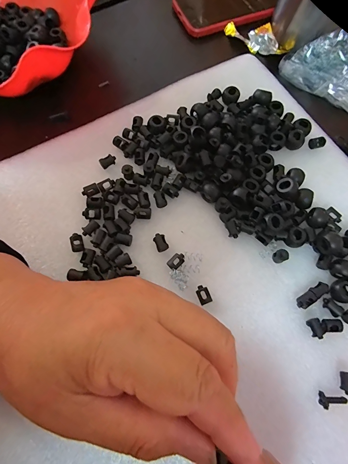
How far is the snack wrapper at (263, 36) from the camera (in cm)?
31.3
